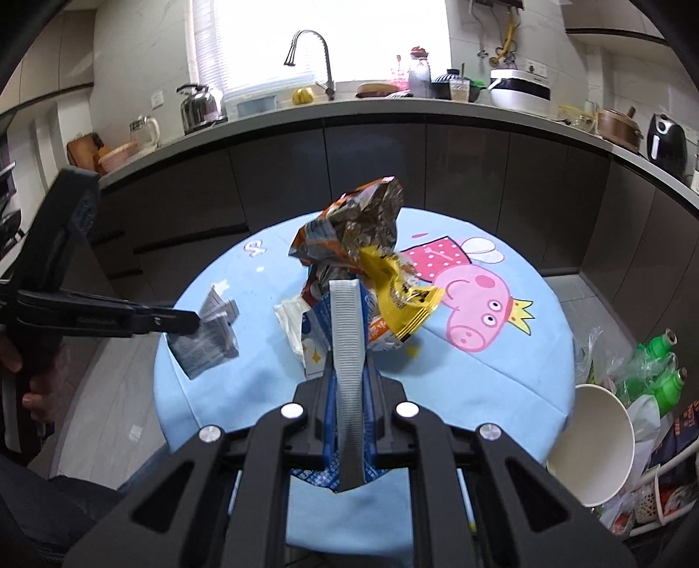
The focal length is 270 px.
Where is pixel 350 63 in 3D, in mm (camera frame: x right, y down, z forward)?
(-2, -1137, 986)

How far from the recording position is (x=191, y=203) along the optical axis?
2.913ft

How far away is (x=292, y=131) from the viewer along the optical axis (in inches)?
29.82

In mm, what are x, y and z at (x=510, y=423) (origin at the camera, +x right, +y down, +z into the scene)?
(142, 118, 187)

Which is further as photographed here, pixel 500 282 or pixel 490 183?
pixel 490 183

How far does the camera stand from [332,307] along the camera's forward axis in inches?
4.26

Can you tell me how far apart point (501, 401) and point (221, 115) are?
141.6 cm

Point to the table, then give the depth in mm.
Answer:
[480, 372], 236 mm

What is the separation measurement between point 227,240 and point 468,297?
974mm

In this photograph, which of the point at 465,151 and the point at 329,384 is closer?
the point at 329,384

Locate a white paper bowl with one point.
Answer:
[586,441]

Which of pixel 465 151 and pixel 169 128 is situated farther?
pixel 169 128

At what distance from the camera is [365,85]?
0.892 meters

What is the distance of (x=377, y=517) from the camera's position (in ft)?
0.476

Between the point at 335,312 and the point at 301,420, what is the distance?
0.047 metres

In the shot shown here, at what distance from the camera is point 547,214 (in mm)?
943

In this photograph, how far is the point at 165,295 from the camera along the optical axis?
118.3 cm

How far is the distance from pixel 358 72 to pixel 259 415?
145.8 cm

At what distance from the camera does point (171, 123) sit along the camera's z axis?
1055 millimetres
